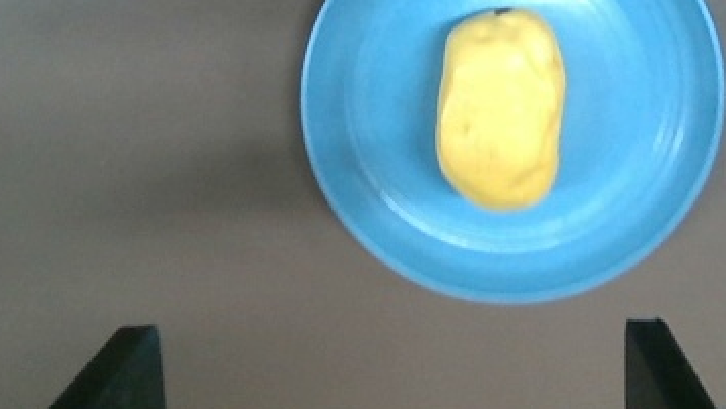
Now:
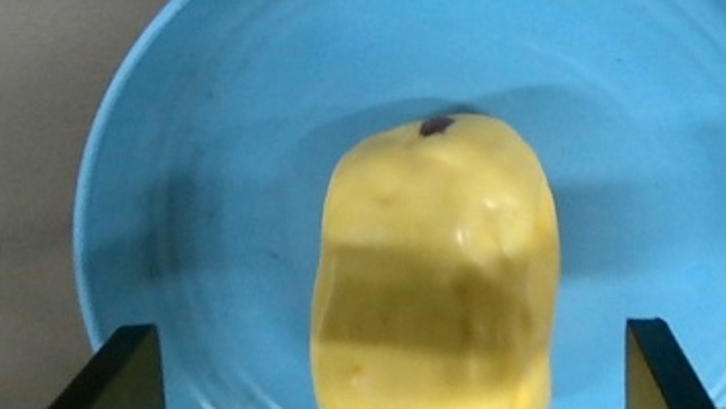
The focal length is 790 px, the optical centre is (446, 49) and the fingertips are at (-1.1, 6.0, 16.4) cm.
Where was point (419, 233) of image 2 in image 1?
[498, 55]
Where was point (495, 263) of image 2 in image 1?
[536, 70]
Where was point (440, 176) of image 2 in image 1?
[508, 29]
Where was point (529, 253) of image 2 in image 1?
[552, 70]
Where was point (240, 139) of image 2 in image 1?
[389, 33]
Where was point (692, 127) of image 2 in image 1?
[632, 25]
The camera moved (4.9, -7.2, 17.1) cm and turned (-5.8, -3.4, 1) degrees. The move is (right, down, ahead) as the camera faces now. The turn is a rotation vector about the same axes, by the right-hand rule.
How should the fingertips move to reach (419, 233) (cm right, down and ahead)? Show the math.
Match in image 1: (498, 55)
Lens distortion: small
With the camera's turn undone = (498, 55) rotated by (5.8, 3.4, -1) degrees = (545, -27)
Shift in y = -27 - 233 = -260 px
Pixels from centre = -27 - 49 = -76 px
Depth = (focal length * move down - pixels from centre * move ahead) / shift = (790 * (-7.2) - (-76) * 17.1) / (-260) = (-5688 - (-1299.6)) / (-260) = -4388.4 / (-260) = 16.9 cm
Right of the camera = (x - centre x) * depth / focal length = (419 - 446) * 16.9 / 790 = -0.6 cm
Down from the camera = (y - centre y) * depth / focal length = (233 - 49) * 16.9 / 790 = 3.9 cm
From the fingertips = (right, down, depth) - fingertips = (-0.6, 3.9, 16.9) - (-1.1, 6.0, 16.4) = (0.5, -2.1, 0.5) cm
If I closed now, would that point be between the fingertips? no
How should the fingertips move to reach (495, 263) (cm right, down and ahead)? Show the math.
Match in image 1: (536, 70)
Lens distortion: small
With the camera's turn undone = (536, 70) rotated by (5.8, 3.4, -1) degrees = (584, -12)
Shift in y = -12 - 263 = -275 px
Pixels from centre = -12 - 49 = -61 px
Depth = (focal length * move down - pixels from centre * move ahead) / shift = (790 * (-7.2) - (-61) * 17.1) / (-275) = (-5688 - (-1043.1)) / (-275) = -4644.9 / (-275) = 16.9 cm
Right of the camera = (x - centre x) * depth / focal length = (495 - 446) * 16.9 / 790 = 1.0 cm
Down from the camera = (y - centre y) * depth / focal length = (263 - 49) * 16.9 / 790 = 4.6 cm
From the fingertips = (right, down, depth) - fingertips = (1.0, 4.6, 16.9) - (-1.1, 6.0, 16.4) = (2.1, -1.4, 0.5) cm
If I closed now, would that point be between the fingertips? maybe
